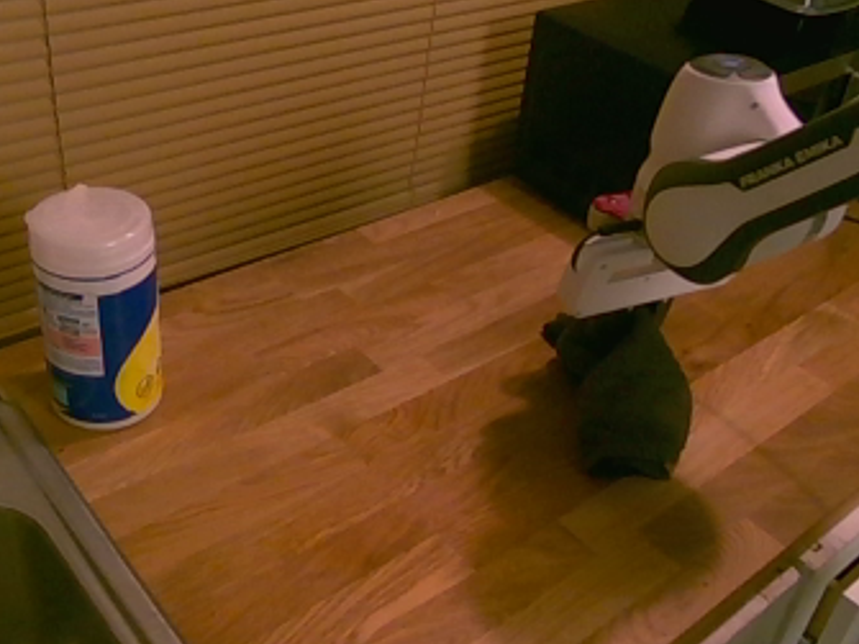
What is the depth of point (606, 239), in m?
0.923
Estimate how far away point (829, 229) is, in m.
0.823
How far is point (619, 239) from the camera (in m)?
0.934
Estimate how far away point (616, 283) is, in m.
0.950
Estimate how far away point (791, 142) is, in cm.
70.0
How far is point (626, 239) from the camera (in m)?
0.938
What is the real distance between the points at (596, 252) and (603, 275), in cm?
2.3
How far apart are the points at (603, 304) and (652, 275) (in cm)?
5.4
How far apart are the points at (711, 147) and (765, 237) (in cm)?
14.3
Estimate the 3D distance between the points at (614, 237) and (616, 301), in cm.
7.3
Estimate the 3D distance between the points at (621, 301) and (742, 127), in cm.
21.0
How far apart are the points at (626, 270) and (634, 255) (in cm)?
2.0
